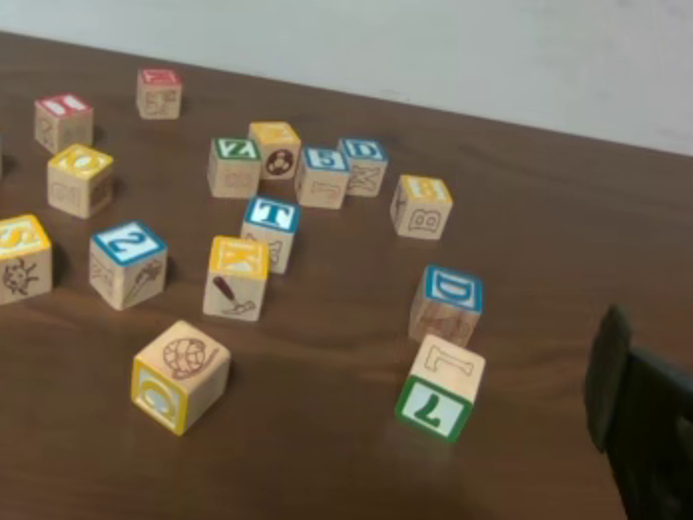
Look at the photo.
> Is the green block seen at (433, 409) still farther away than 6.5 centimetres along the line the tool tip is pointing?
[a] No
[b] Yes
[b]
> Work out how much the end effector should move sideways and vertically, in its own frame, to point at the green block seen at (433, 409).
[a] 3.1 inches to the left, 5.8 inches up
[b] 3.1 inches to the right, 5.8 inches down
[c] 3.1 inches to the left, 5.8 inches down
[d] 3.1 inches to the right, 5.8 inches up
[b]
